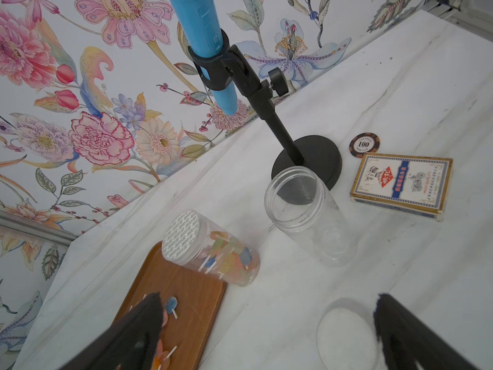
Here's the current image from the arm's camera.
### Between the poker chip @ [365, 143] and the white lid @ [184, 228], which has the smaller pixel column number, counting from the image's left edge: the white lid or the poker chip @ [365, 143]?
The white lid.

### After a quarter turn clockwise of the image, which of the white lid or the poker chip @ [365, 143] lies closer to the right edge?
The poker chip.

### Splitting the picture with one vertical line so the white lid and the poker chip @ [365, 143] land on different sides, which side gets the poker chip @ [365, 143]: left or right?
Right.

